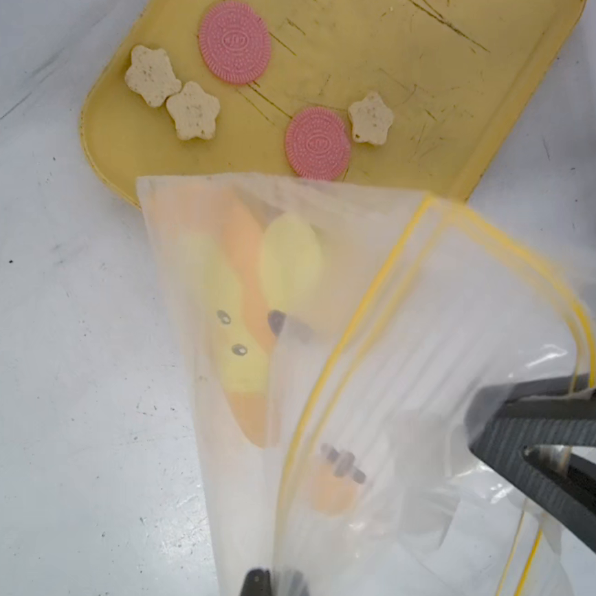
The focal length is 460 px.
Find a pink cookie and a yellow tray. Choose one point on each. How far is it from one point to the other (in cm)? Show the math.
Pink cookie: pixel (232, 33), depth ≈ 27.0 cm
Yellow tray: pixel (451, 50), depth ≈ 30.6 cm
Offset across the image ≈ 14.3 cm
Depth offset = 30.6 − 27.0 = 3.6 cm
Total distance = √(offset across the image² + depth offset²) = √(14.3² + 3.6²) = 14.7 cm
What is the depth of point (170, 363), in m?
0.285
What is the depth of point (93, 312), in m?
0.271
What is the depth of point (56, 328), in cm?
26.7
